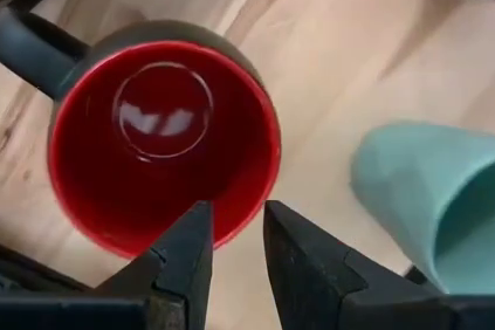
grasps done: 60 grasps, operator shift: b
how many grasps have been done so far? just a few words 60 grasps
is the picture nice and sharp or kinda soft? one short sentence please it's a bit soft and blurry.
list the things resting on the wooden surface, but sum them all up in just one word cups
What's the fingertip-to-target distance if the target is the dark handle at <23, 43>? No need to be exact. 102 mm
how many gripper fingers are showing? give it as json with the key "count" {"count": 2}
